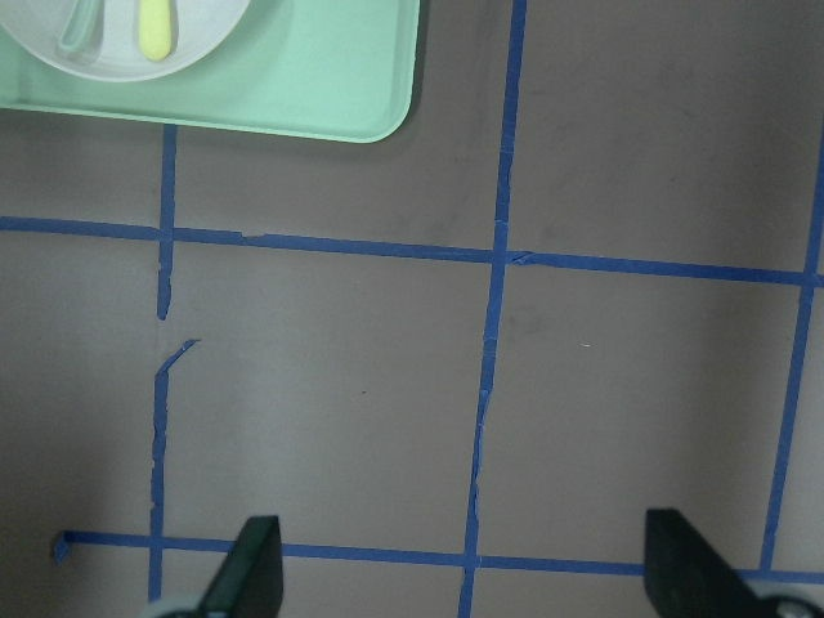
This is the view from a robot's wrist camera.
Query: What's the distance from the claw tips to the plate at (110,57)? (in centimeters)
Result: 41.8
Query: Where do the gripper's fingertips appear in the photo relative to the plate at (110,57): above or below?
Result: below
